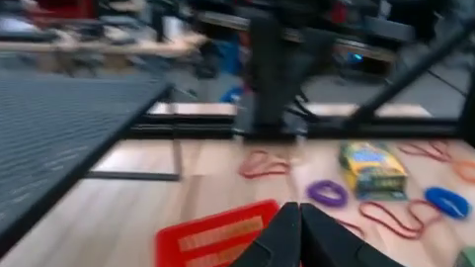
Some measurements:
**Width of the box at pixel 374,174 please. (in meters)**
The physical width of the box at pixel 374,174 comes out to 0.08 metres.

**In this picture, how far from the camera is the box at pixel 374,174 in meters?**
The range from the camera to the box at pixel 374,174 is 0.43 metres.

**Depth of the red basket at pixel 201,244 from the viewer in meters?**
The camera is separated from the red basket at pixel 201,244 by 0.28 metres.

